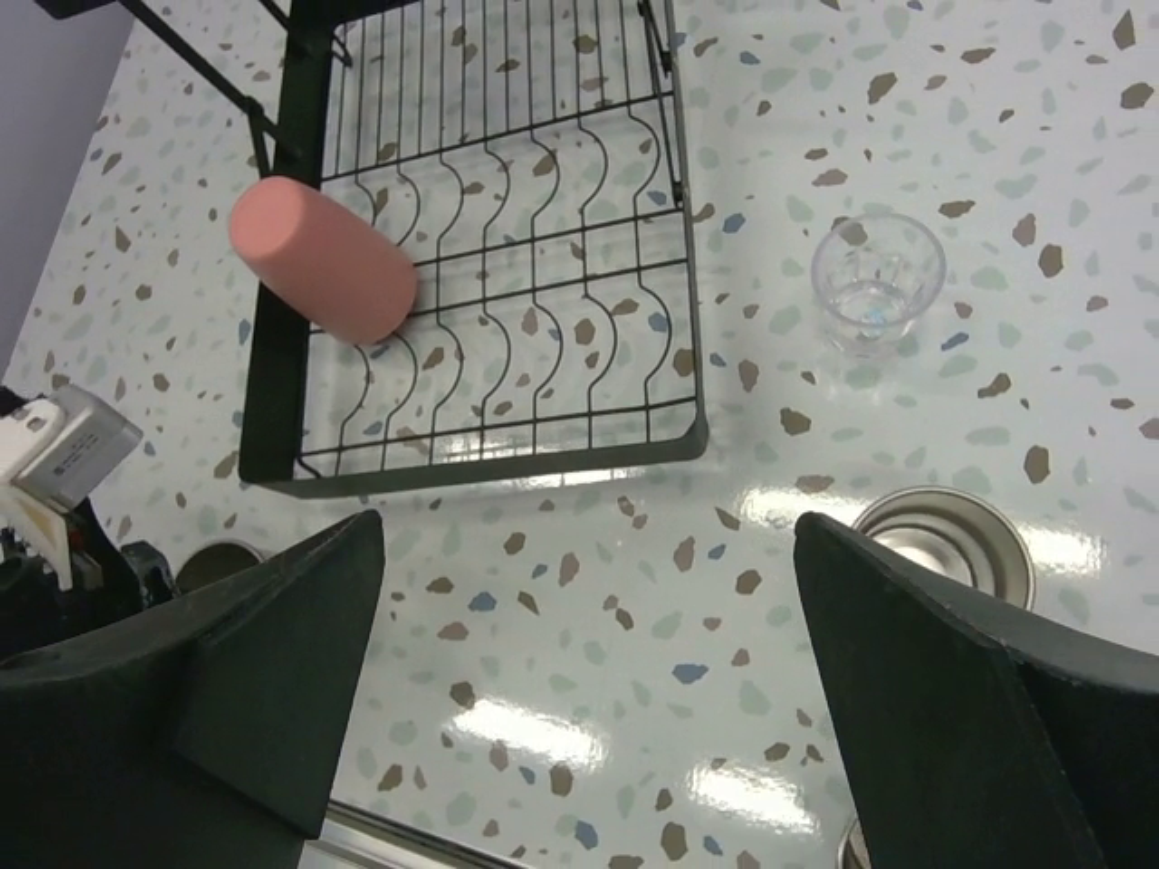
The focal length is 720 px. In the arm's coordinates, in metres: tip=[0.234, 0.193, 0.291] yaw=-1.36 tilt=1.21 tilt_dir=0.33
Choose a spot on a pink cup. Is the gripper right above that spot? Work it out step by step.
Pink cup: at (332, 267)
Going straight down, the gripper lands at: (739, 621)
Gap right in the picture ≈ -0.212 m
Gap up in the picture ≈ 0.201 m
Picture right, in the arm's axes = (cos(yaw), sin(yaw)) = (cos(-1.36), sin(-1.36)) = (0.209, -0.978)
Picture up, in the arm's axes = (-sin(yaw), cos(yaw)) = (0.978, 0.209)
Move = gap right * picture right + gap up * picture up = -0.212 * (0.209, -0.978) + 0.201 * (0.978, 0.209) = (0.152, 0.249) m
New position = tip + move = (0.234, 0.193) + (0.152, 0.249) = (0.386, 0.442) m
Distance to move = sqrt(0.152^2 + 0.249^2) = 0.292 m
Lined up (within 0.02 m)? 0.292 >= 0.02, so no
